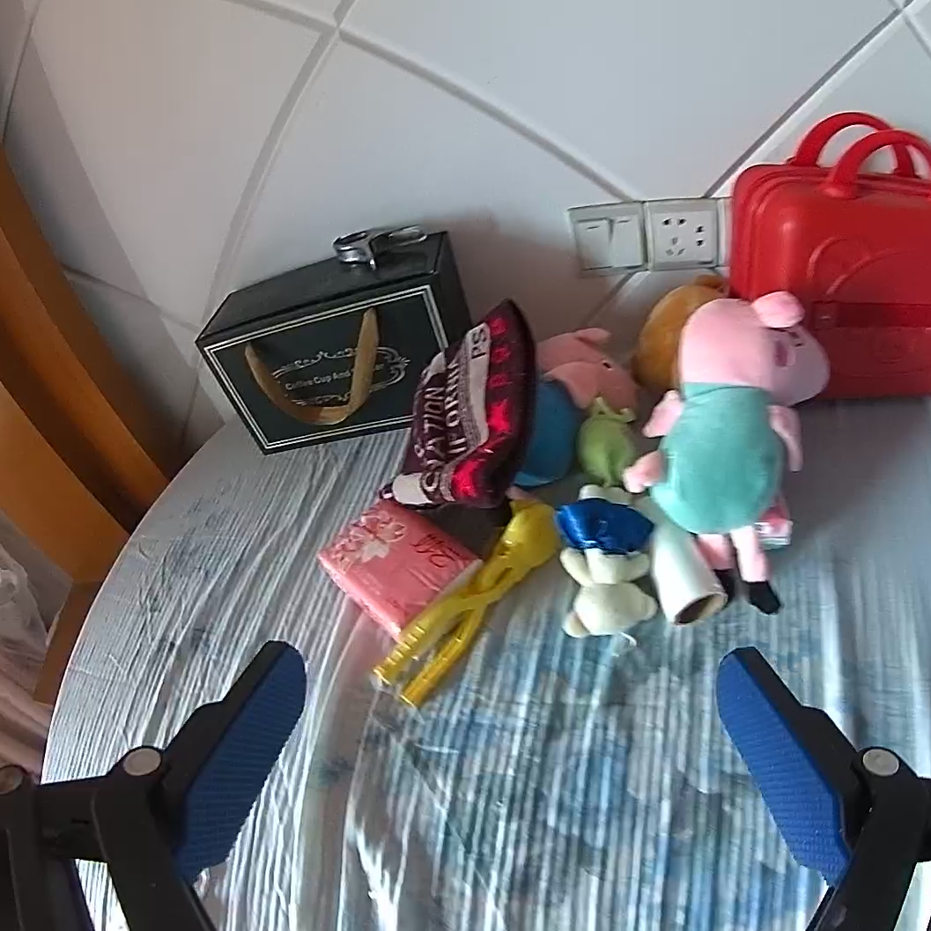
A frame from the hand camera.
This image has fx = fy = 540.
Seen from the camera, is the motion right or left when the hand shifts sideways from where the paper roll is to where the yellow plastic clip is?
a: right
b: left
b
In the camera's view, which way would the paper roll need to slide to line up with the yellow plastic clip: left or right?
a: left
b: right
a
